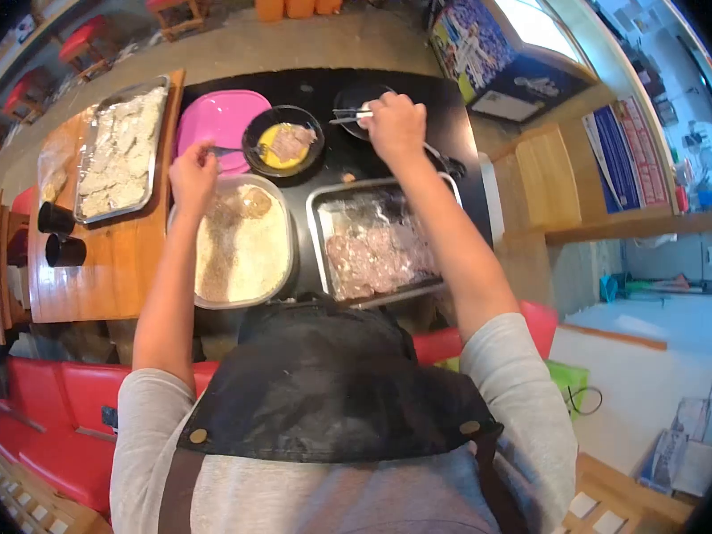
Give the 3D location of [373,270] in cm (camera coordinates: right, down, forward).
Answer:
(3.7, 0.8, 57.8)

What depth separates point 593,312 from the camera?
1.656 meters

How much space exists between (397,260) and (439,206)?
26.6cm

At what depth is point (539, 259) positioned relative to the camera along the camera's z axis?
152.8 centimetres

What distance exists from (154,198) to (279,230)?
281 millimetres

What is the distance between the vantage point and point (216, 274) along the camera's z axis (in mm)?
476

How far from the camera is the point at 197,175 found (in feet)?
0.995

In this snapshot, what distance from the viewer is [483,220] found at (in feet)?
2.115

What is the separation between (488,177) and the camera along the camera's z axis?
3.204ft

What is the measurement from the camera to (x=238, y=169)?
1.693 feet

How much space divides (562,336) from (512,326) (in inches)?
79.52

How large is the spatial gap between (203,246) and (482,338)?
49.1 centimetres

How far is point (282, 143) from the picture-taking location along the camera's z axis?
0.523m

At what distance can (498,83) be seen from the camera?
1.018m

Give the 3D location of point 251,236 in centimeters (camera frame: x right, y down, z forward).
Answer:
(-19.8, -5.8, 48.9)

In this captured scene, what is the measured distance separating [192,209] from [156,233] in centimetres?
24.1

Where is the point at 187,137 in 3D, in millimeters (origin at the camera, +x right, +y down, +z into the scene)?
(-379, -294, 480)

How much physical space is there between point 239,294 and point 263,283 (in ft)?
0.171
